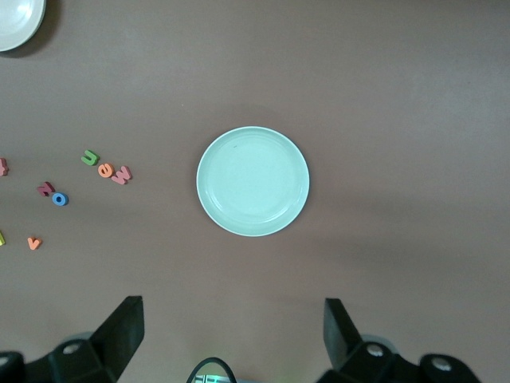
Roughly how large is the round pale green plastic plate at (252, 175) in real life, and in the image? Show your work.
Real size ≈ 19.7 cm
Edges: (197, 181), (308, 181)
Size in the image = 308 - 197 = 111 px
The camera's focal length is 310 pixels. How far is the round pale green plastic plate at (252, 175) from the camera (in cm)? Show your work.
Distance from the camera = focal length · real size / size in the image = 310 · 19.7 / 111 = 55.0 cm
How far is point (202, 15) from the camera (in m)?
0.503
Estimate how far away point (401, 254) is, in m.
0.590
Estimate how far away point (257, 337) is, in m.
0.647
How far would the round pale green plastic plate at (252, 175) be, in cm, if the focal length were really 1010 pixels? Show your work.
Distance from the camera = focal length · real size / size in the image = 1010 · 19.7 / 111 = 179.3 cm
